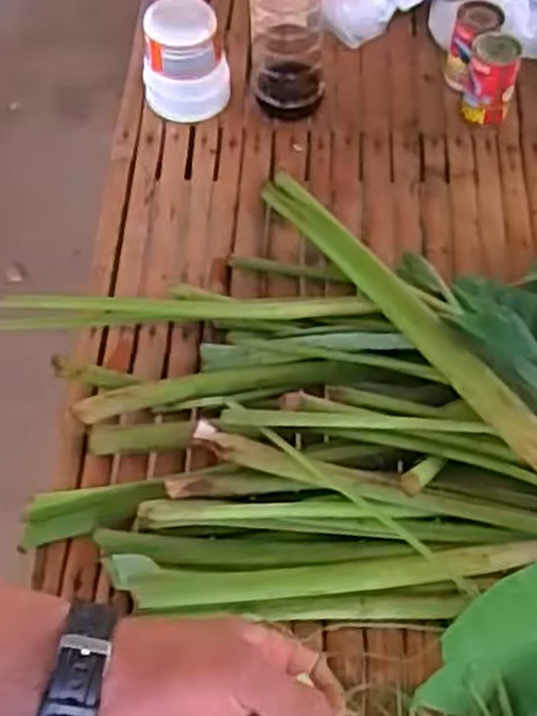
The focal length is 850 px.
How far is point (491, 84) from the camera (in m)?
0.90
